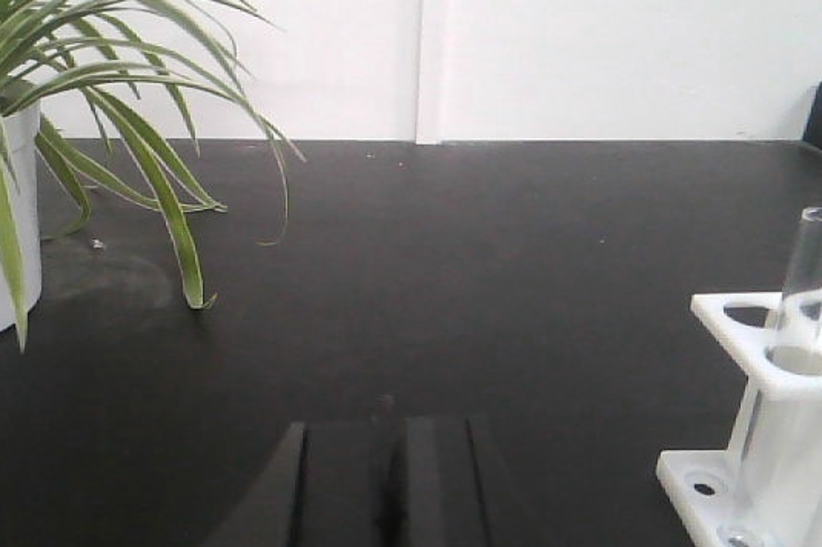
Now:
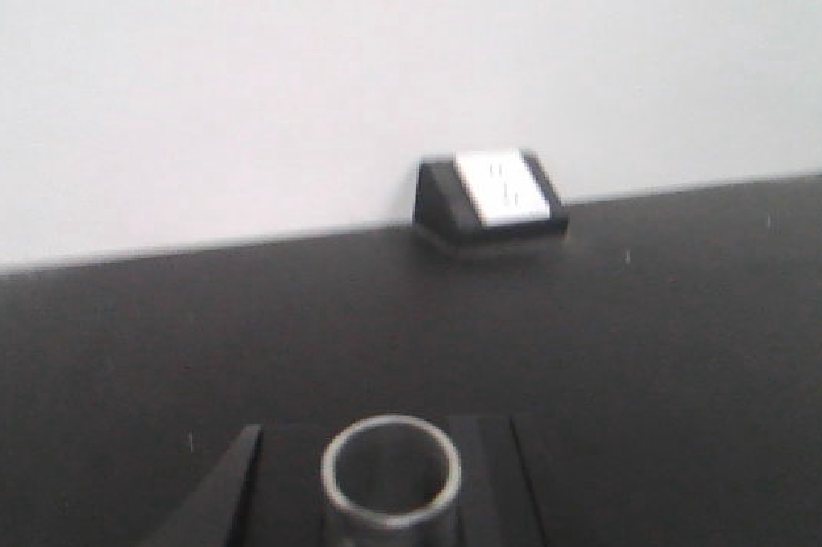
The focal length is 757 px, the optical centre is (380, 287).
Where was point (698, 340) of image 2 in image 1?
out of view
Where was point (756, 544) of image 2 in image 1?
out of view
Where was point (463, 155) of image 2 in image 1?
out of view
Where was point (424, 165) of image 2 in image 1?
out of view
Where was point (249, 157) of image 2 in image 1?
[656, 63]
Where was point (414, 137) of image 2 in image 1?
[817, 55]
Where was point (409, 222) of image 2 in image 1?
[798, 140]
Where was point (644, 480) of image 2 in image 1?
out of view
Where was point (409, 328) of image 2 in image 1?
[794, 207]
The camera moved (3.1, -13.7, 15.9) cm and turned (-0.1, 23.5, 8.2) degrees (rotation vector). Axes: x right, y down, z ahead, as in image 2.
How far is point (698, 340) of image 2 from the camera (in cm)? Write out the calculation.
Match in image 1: out of view, so can't triangulate
Depth by eye ≈ 63.8 cm
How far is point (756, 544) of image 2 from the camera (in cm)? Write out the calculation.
Match in image 1: out of view, so can't triangulate
Depth by eye ≈ 42.9 cm
